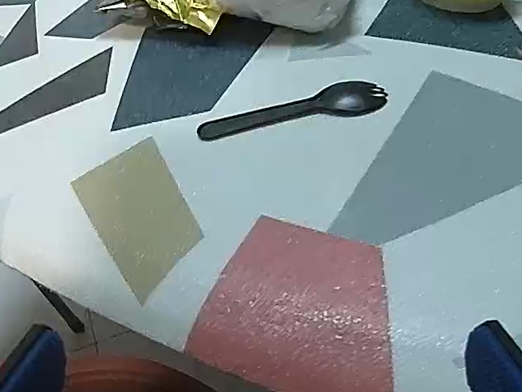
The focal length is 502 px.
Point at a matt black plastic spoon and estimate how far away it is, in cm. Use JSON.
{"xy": [292, 113], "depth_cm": 26.4}
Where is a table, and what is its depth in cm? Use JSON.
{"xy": [471, 239], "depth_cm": 19.6}
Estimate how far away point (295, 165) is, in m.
0.239
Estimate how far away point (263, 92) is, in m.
0.284
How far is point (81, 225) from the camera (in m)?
0.231
